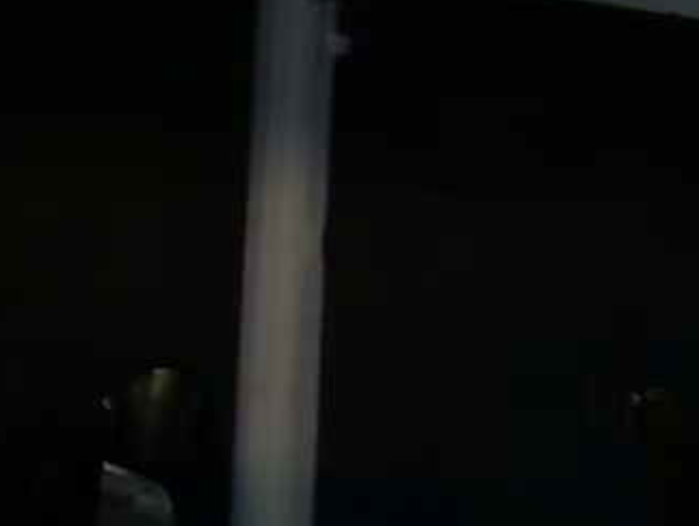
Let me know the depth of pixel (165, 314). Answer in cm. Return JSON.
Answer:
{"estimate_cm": 66.6}
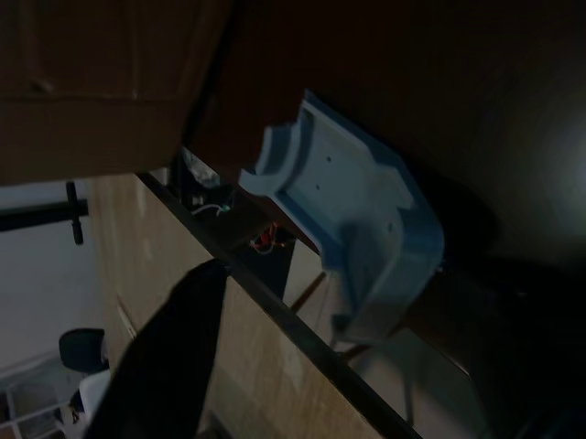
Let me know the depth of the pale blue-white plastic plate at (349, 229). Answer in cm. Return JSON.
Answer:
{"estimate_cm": 14.0}
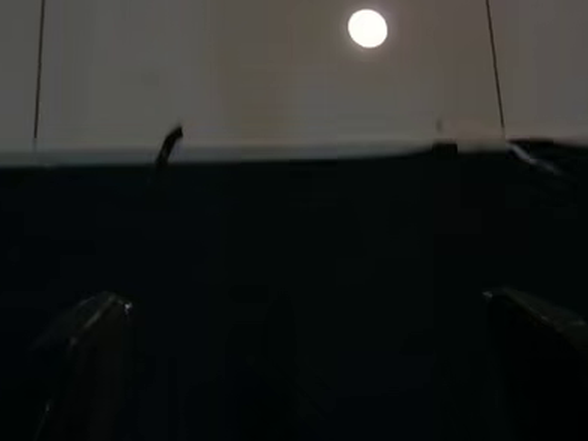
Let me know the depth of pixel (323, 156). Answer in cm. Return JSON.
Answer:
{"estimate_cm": 67.1}
